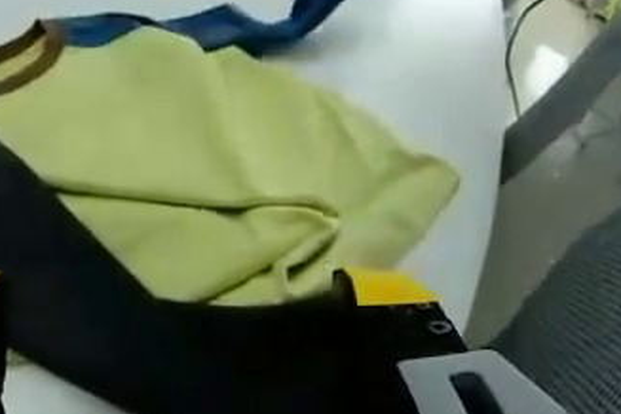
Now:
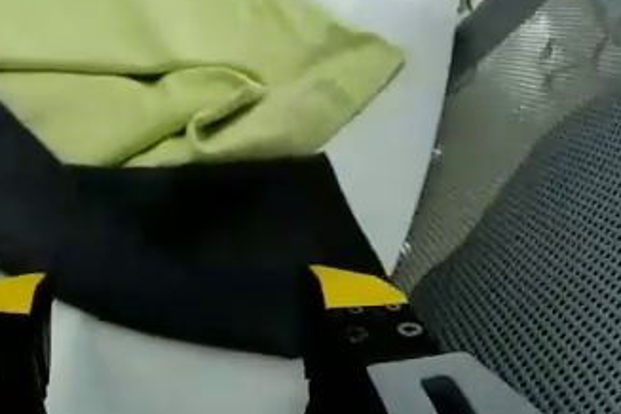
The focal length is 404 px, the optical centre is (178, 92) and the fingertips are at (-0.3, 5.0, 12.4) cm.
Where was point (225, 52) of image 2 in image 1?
[302, 185]
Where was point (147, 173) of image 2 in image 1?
[235, 310]
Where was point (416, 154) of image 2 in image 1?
[470, 271]
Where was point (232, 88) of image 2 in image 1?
[313, 229]
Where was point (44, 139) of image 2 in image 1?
[133, 271]
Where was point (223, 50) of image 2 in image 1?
[300, 183]
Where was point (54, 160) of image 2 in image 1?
[145, 293]
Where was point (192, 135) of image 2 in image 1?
[280, 278]
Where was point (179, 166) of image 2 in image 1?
[267, 305]
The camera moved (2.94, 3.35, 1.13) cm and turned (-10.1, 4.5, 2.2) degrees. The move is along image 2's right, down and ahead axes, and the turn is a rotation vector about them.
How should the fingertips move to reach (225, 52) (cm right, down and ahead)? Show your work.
In image 1: (302, 185)
Lens distortion: too large to triangulate
Depth by eye ≈ 22.5 cm
Right of the camera = (x - centre x) * depth / focal length = (225 - 178) * 22.5 / 404 = 2.6 cm
Down from the camera = (y - centre y) * depth / focal length = (52 - 92) * 22.5 / 404 = -2.2 cm
From the fingertips = (right, down, depth) - fingertips = (2.6, -2.2, 22.5) - (-0.3, 5.0, 12.4) = (2.9, -7.2, 10.1) cm
Would closing now pinch that exact spot? no
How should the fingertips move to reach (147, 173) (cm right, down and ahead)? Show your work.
In image 1: (235, 310)
Lens distortion: too large to triangulate
Depth by eye ≈ 16.8 cm
Right of the camera = (x - centre x) * depth / focal length = (147 - 178) * 16.8 / 404 = -1.3 cm
Down from the camera = (y - centre y) * depth / focal length = (173 - 92) * 16.8 / 404 = 3.4 cm
From the fingertips = (right, down, depth) - fingertips = (-1.3, 3.4, 16.8) - (-0.3, 5.0, 12.4) = (-1.0, -1.6, 4.4) cm
Would closing now pinch that exact spot? no
